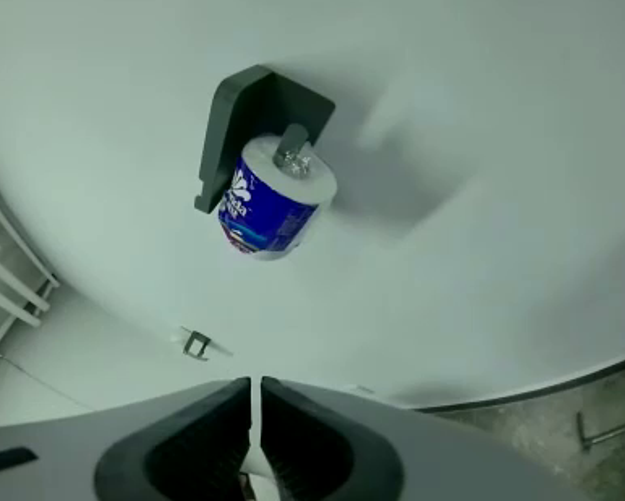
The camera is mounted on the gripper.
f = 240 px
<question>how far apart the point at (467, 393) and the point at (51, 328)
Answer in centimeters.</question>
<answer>296.1 cm</answer>
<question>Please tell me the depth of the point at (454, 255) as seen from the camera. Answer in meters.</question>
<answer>0.365 m</answer>
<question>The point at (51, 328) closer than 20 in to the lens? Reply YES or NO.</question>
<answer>NO</answer>
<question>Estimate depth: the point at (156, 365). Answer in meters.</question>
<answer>1.748 m</answer>
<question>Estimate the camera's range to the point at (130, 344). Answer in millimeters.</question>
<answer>1722 mm</answer>
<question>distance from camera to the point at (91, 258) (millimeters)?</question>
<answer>846 mm</answer>
